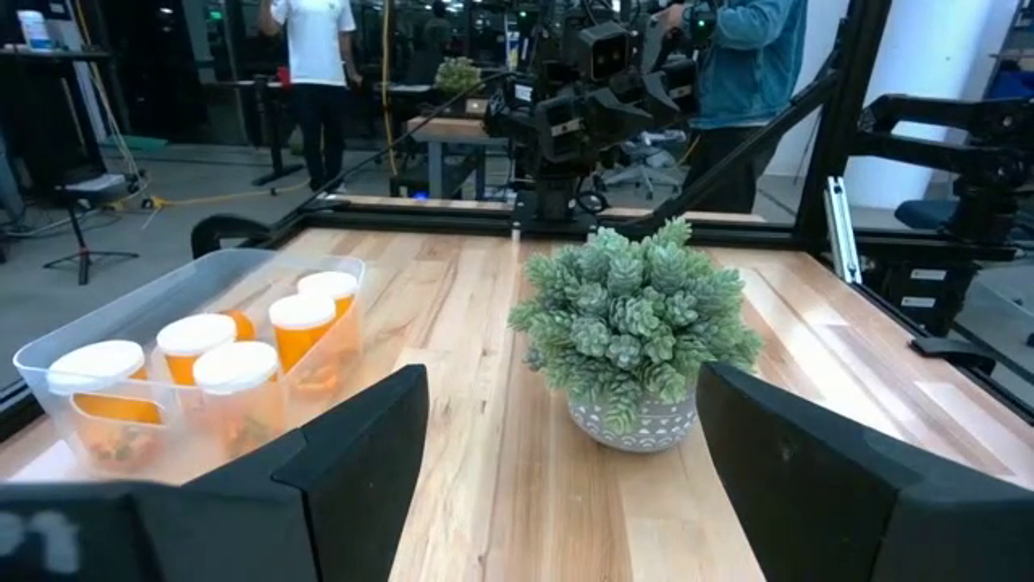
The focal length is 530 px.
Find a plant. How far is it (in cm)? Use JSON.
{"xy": [630, 317], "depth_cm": 28.9}
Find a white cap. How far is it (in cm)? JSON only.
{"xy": [91, 369], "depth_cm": 29.7}
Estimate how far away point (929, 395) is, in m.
0.422
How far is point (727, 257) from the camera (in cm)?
69.6
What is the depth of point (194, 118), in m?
4.251
